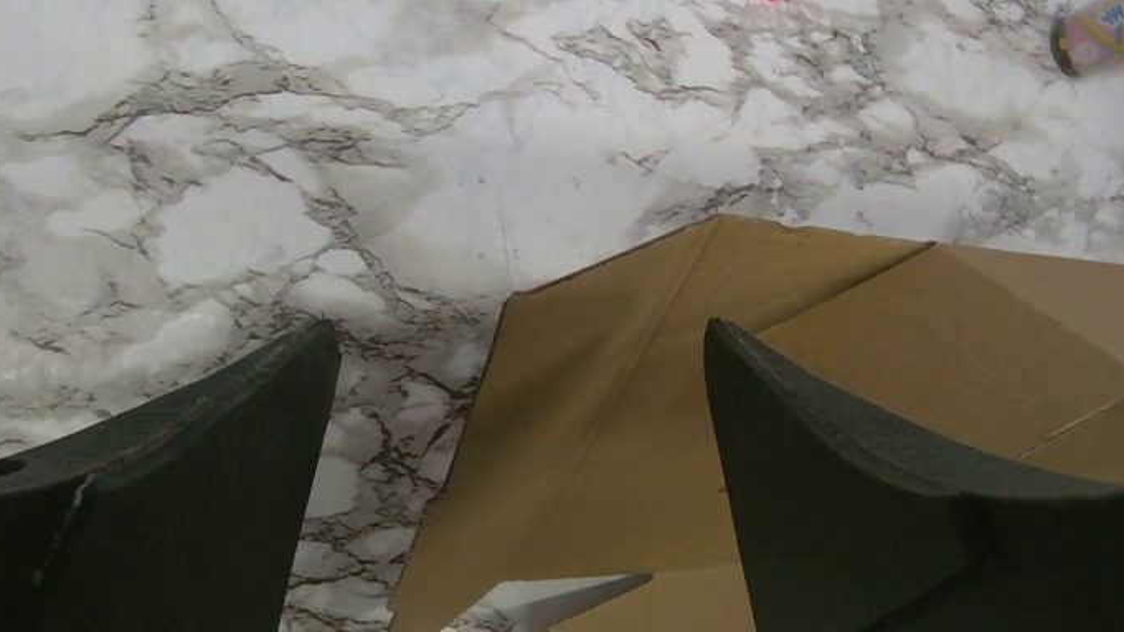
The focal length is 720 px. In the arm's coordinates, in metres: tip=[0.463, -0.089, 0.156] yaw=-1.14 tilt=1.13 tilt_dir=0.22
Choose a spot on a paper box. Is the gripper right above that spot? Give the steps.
Paper box: pixel (1063, 360)
Spot straight below the gripper: (382, 365)
Error right in the picture: about 0.106 m
Error up in the picture: about -0.006 m
Picture right, in the arm's axes = (cos(yaw), sin(yaw)) = (cos(-1.14), sin(-1.14)) = (0.418, -0.909)
Picture up, in the arm's axes = (-sin(yaw), cos(yaw)) = (0.909, 0.418)
Move = error right * picture right + error up * picture up = 0.106 * (0.418, -0.909) + (-0.006) * (0.909, 0.418) = (0.039, -0.099) m
Target = tip + move = (0.463, -0.089) + (0.039, -0.099) = (0.502, -0.188) m
Length of the move = sqrt(0.039^2 + (-0.099)^2) = 0.106 m
Lined up (within 0.02 m)? 0.106 >= 0.02, so no
